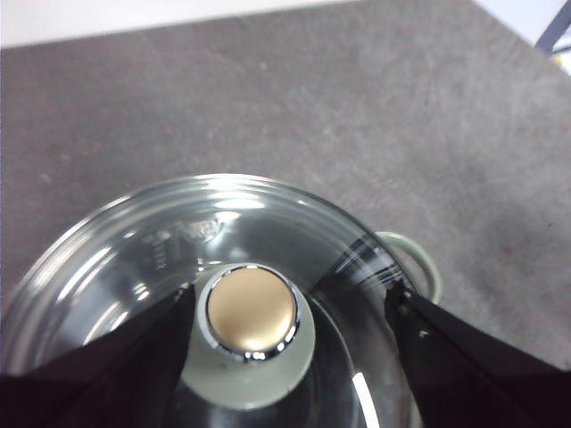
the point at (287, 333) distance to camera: 18 cm
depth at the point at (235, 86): 55 cm
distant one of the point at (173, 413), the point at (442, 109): The point at (442, 109)
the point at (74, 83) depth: 49 cm
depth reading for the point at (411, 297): 12 cm
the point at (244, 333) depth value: 17 cm
